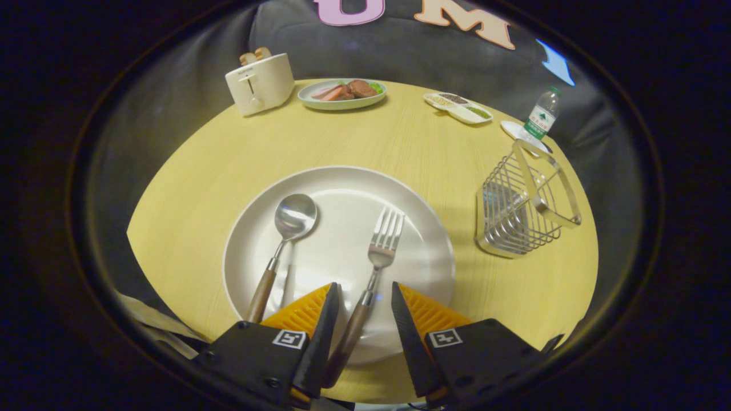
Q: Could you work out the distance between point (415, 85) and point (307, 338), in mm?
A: 713 mm or so.
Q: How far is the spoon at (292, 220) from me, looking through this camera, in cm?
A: That's 18.2 cm.
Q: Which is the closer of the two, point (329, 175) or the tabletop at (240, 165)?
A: Going with point (329, 175).
